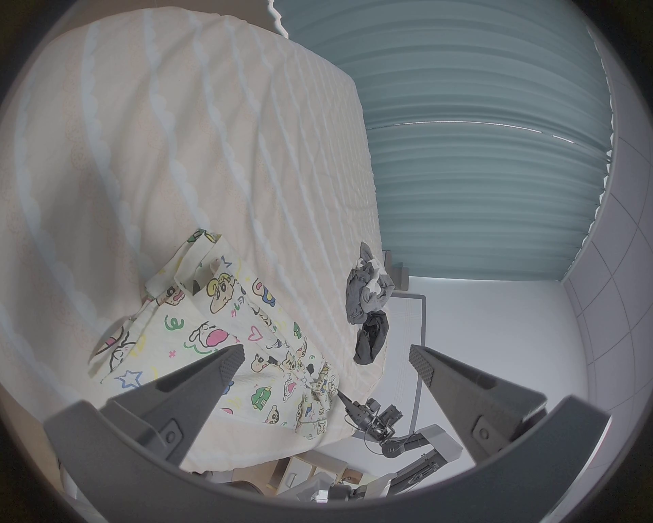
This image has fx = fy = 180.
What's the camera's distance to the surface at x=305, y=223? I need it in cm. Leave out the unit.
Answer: 37.6
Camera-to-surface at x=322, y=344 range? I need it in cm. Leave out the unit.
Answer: 46.9
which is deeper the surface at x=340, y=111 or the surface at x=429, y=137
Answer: surface at x=429, y=137
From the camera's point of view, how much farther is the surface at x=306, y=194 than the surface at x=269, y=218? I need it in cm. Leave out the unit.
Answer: 9.8
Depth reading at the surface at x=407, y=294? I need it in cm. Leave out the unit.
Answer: 190.3
